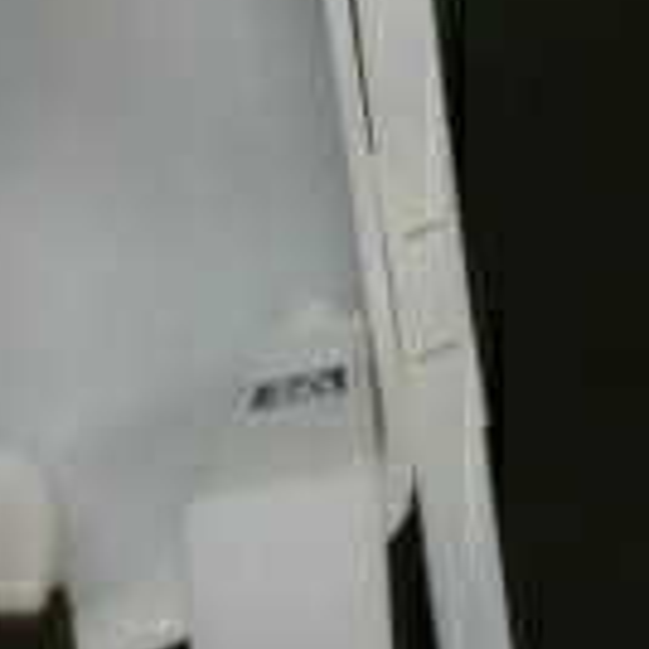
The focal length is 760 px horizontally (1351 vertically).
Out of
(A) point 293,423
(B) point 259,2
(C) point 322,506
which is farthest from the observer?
(B) point 259,2

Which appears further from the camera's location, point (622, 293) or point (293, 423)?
point (622, 293)

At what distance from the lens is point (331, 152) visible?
0.23m

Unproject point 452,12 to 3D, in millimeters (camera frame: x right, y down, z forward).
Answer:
(39, -54, 231)

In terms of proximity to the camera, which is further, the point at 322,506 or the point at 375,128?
the point at 375,128

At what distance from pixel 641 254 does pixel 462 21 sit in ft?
0.23

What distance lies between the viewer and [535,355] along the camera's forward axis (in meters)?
0.24

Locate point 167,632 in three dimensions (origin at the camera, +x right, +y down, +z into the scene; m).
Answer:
(-0.044, 0.048, 0.219)

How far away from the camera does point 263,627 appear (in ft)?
0.39

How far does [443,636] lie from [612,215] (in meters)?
0.09

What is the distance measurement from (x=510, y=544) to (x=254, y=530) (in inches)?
5.83

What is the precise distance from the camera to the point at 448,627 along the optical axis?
0.22 m

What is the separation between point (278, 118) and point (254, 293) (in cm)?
3.1

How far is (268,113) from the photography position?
234 millimetres

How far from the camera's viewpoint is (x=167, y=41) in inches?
9.19

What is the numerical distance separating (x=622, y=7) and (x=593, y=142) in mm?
25

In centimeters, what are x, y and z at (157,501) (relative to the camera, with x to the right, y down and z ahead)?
(-5.2, 3.1, 24.5)

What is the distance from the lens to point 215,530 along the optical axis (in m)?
0.12

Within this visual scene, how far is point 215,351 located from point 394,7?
0.273 feet

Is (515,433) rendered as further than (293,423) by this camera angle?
Yes

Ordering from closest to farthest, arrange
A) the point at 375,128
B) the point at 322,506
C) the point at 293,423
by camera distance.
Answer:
the point at 322,506
the point at 293,423
the point at 375,128

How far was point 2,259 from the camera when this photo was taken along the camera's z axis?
0.24 meters

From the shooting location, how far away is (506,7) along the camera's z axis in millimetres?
231
